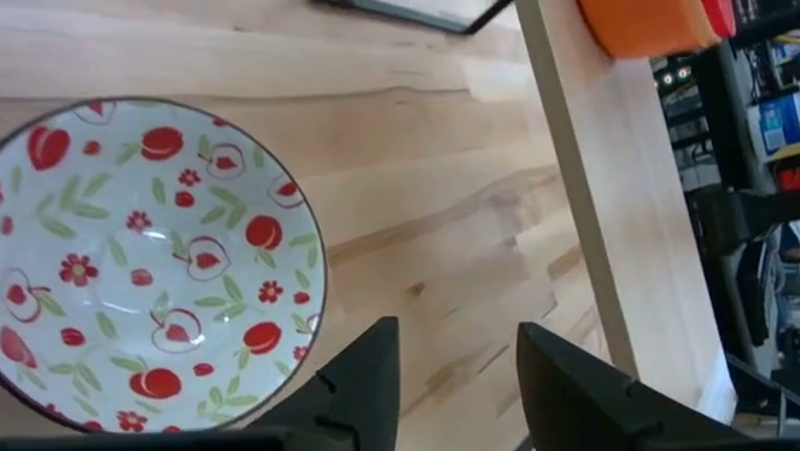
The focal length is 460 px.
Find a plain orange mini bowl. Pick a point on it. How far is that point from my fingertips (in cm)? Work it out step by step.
Where the fingertips would meet: pixel (466, 341), depth ≈ 11.0 cm
Plain orange mini bowl: pixel (641, 27), depth ≈ 24.4 cm
Forward = object depth - fingertip depth = 24.4 - 11.0 = 13.4 cm
Right of the fingertips ≈ 10.7 cm
Down from the fingertips ≈ -14.4 cm
Distance = √(forward² + right² + down²) = √(13.4² + 10.7² + (-14.4)²) = 22.4 cm
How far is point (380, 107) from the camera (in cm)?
35.8
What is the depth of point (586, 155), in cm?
22.4
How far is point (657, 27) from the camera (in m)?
0.240
